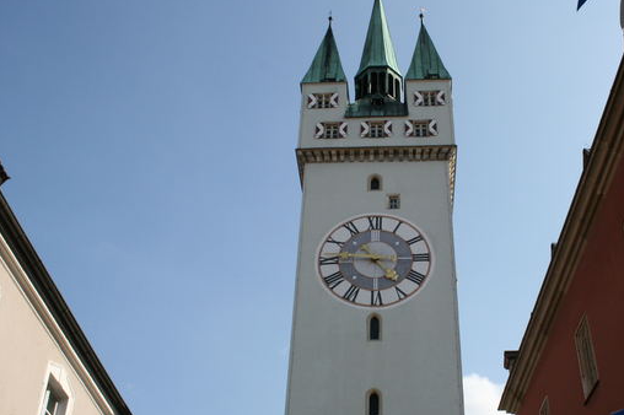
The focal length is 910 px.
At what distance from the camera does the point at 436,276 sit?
33.1 m

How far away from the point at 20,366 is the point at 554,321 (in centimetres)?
894

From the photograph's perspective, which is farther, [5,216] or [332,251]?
[332,251]

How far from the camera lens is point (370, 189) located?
36.3m

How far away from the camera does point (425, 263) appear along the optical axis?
110 feet

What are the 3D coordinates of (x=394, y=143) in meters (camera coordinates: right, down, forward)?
(3.44, -2.66, 37.61)

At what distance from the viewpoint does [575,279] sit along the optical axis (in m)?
14.6

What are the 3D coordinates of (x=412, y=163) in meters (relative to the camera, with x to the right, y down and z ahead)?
(4.12, -1.79, 37.24)

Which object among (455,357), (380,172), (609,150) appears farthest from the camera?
(380,172)

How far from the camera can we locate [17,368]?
45.1ft

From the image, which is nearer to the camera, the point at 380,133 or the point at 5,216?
the point at 5,216

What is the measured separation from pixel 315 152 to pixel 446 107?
6.43 meters

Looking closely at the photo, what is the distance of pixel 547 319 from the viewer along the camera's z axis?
1611cm

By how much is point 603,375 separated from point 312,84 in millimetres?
29907

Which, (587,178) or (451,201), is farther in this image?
(451,201)

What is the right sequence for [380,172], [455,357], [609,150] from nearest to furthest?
[609,150] < [455,357] < [380,172]

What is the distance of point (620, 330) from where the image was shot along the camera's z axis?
1218 centimetres

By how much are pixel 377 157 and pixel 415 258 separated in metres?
5.40

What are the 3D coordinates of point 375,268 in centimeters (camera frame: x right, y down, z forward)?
(236, 226, 3363)

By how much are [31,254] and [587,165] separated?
848 centimetres

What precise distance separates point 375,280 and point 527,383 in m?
15.6

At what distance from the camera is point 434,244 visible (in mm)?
34119

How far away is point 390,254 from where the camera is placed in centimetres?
3399
